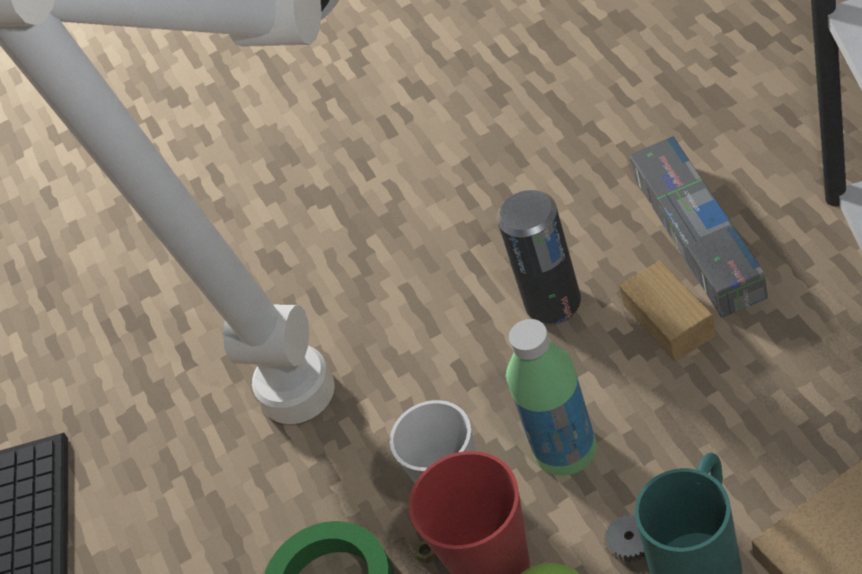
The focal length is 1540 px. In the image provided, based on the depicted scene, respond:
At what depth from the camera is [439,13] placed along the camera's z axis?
1727 mm

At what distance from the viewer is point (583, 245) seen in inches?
57.63

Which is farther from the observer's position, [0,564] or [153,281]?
[153,281]

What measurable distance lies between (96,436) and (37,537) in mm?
121

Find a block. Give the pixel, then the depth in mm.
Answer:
[667,310], 1350 mm

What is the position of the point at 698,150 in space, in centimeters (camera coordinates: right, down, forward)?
(26.1, -13.4, 150.4)

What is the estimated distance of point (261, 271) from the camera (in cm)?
154.5

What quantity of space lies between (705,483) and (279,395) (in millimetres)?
415

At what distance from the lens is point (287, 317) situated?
1335mm

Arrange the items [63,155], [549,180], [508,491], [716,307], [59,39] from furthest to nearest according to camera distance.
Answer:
[63,155] → [549,180] → [716,307] → [508,491] → [59,39]

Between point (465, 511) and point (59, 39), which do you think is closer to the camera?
point (59, 39)

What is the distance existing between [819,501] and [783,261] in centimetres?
27.0

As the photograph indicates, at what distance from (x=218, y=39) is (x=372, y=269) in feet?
1.432

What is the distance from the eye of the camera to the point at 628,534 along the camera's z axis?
1.256 m

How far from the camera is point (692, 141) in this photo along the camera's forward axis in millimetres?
1513

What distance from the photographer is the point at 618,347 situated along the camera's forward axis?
1379 mm

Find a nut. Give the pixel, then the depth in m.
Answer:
(426, 557), 1.283 m

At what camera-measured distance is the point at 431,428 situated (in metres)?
1.299

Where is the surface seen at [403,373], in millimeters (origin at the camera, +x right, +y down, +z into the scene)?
(-25, 80, 1420)
